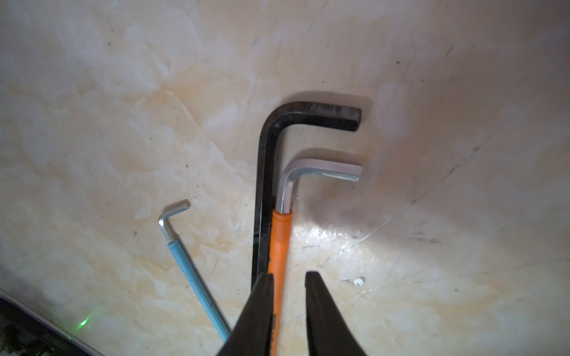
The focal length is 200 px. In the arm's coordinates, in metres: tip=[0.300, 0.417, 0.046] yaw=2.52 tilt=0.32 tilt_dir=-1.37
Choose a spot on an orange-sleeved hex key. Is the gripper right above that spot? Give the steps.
Orange-sleeved hex key: pixel (281, 243)
Where the gripper would land: (298, 249)
Offset right in the picture ≈ -0.009 m
Offset up in the picture ≈ 0.007 m
Picture right, in the arm's axes = (cos(yaw), sin(yaw)) = (cos(2.52), sin(2.52)) = (-0.813, 0.582)
Picture up, in the arm's axes = (-sin(yaw), cos(yaw)) = (-0.582, -0.813)
Move = offset right · picture right + offset up · picture up = -0.009 · (-0.813, 0.582) + 0.007 · (-0.582, -0.813) = (0.003, -0.011) m
Goal = tip + move = (0.300, 0.417) + (0.003, -0.011) = (0.303, 0.406) m
Distance to move = √(0.003² + (-0.011)²) = 0.011 m
Lined up (within 0.02 m)? 0.011 < 0.02, so yes
